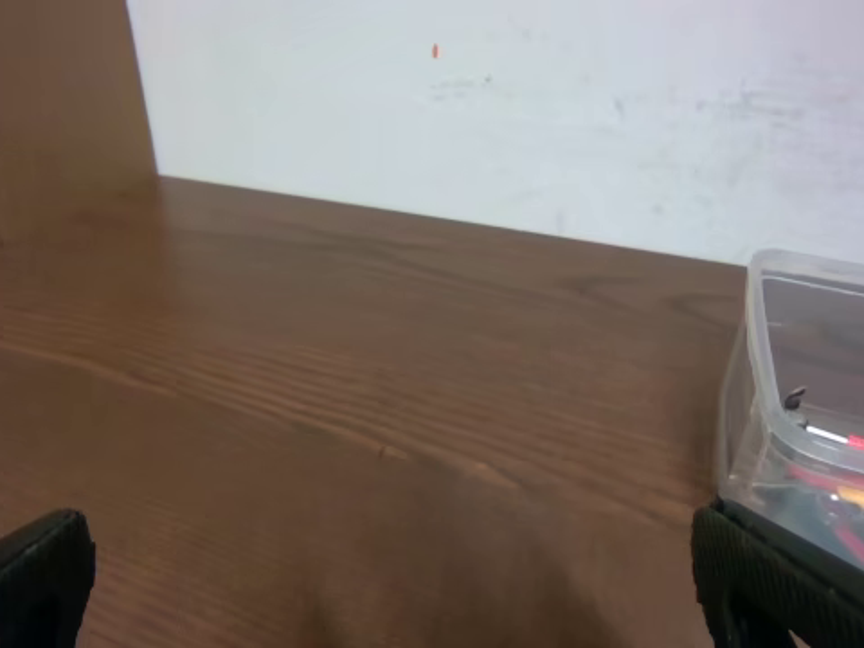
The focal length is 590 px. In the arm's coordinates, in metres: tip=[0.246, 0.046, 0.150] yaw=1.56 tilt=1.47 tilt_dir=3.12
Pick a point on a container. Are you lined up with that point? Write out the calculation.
Container: pixel (852, 386)
Spot straight below the gripper: below the picture
Gap right in the picture: about 0.289 m
Gap up in the picture: about 0.229 m
Picture right, in the arm's axes = (cos(yaw), sin(yaw)) = (cos(1.56), sin(1.56)) = (0.011, 1.000)
Picture up, in the arm's axes = (-sin(yaw), cos(yaw)) = (-1.000, 0.011)
Move = gap right * picture right + gap up * picture up = 0.289 * (0.011, 1.000) + 0.229 * (-1.000, 0.011) = (-0.226, 0.292) m
Target = tip + move = (0.246, 0.046) + (-0.226, 0.292) = (0.020, 0.338) m
Distance to move = sqrt((-0.226)^2 + 0.292^2) = 0.369 m
Lined up (within 0.02 m)? 0.369 >= 0.02, so no
